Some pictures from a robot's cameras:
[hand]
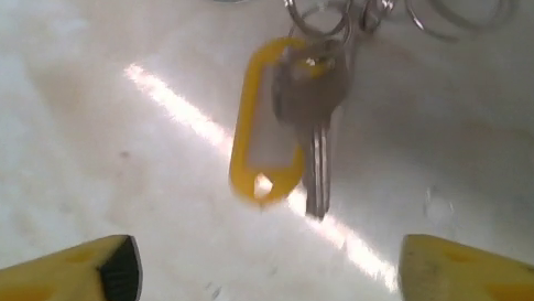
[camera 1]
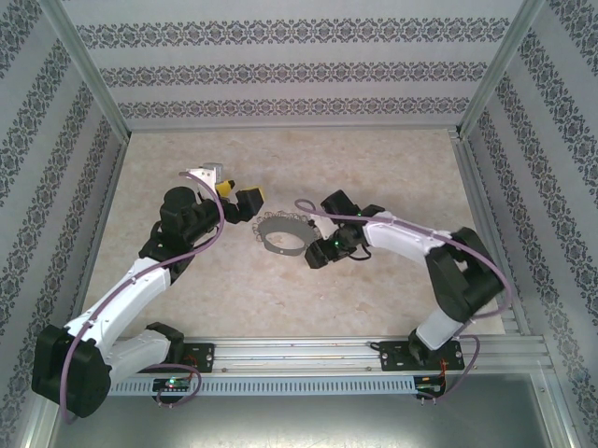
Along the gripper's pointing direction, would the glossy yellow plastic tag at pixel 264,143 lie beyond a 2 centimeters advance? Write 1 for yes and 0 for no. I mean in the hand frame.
1
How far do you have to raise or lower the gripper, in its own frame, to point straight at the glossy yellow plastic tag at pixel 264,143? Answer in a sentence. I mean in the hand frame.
The tool-frame vertical offset from the gripper line to the glossy yellow plastic tag at pixel 264,143 comes out to 0.3 centimeters up.
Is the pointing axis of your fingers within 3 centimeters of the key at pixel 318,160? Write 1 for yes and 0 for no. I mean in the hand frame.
1
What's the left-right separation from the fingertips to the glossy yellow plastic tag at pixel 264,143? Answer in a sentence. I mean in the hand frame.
The left/right displacement of the glossy yellow plastic tag at pixel 264,143 relative to the tool tip is 0.1 centimeters left.
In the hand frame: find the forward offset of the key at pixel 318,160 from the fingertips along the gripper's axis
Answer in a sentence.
The axial distance from the jaws to the key at pixel 318,160 is 3.4 centimeters.
